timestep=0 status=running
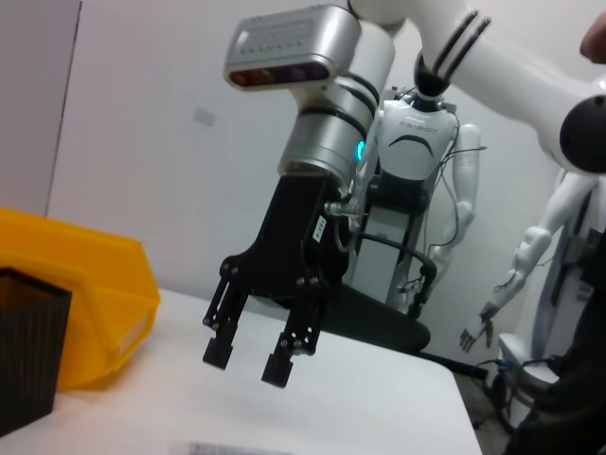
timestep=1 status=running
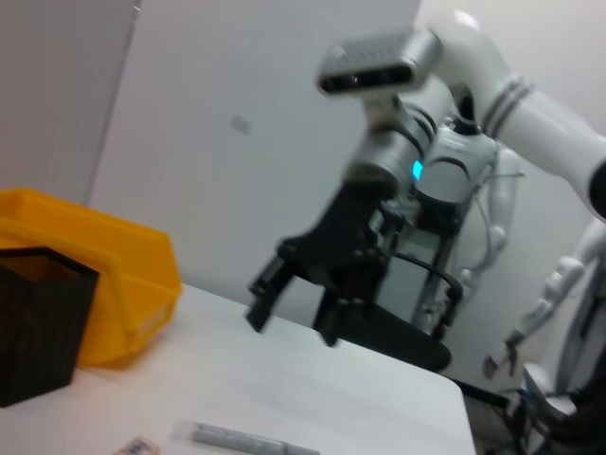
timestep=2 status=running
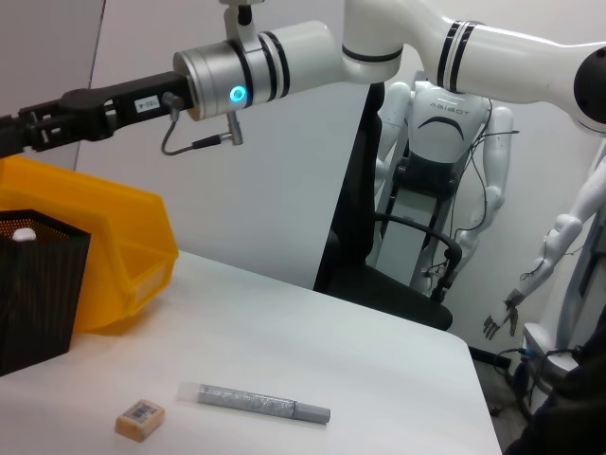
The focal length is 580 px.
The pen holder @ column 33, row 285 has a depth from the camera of 0.44 m.
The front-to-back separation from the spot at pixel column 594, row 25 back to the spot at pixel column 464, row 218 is 0.40 m.
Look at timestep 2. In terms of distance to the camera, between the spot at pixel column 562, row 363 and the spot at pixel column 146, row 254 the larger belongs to the spot at pixel column 562, row 363.
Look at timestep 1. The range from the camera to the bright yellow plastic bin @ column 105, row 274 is 0.53 m.
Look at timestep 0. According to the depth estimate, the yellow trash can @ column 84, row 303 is 0.50 m from the camera.
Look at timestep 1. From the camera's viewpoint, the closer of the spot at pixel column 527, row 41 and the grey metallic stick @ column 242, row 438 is the grey metallic stick @ column 242, row 438.
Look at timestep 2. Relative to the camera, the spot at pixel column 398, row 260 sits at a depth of 2.66 m.
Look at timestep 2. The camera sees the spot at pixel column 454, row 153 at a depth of 2.38 m.
